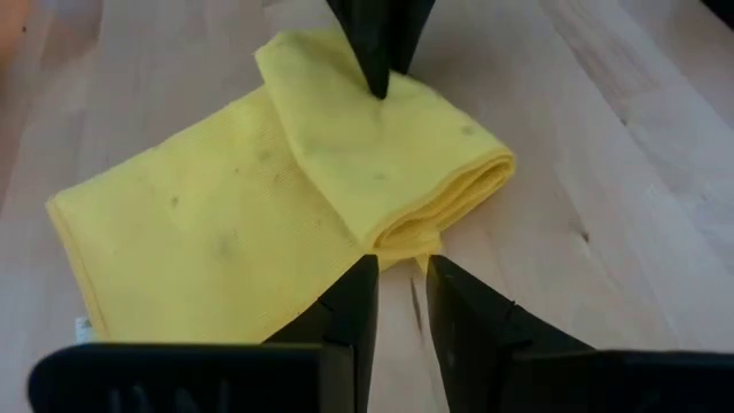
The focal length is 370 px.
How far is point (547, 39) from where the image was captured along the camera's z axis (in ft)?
0.773

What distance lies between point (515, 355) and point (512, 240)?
5.44 inches

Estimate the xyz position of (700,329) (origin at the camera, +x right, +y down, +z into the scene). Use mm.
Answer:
(139, 50, 155)

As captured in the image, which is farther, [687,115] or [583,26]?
[583,26]

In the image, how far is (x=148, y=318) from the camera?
18.6cm

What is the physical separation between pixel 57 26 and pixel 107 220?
0.230 m

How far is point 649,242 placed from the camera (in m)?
0.173

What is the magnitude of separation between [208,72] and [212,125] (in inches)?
2.43

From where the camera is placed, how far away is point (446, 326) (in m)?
0.084

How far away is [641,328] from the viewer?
158 mm

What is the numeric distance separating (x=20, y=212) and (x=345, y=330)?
0.926 feet

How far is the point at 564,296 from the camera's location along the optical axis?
168 mm

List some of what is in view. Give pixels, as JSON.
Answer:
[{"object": "thick doubled band", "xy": [390, 161]}]

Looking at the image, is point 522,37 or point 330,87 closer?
point 330,87

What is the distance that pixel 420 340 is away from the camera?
16.9 centimetres

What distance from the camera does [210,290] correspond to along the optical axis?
18.8cm

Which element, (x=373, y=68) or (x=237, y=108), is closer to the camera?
(x=373, y=68)

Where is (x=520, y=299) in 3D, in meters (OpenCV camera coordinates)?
(0.069, 0.041, 0.170)
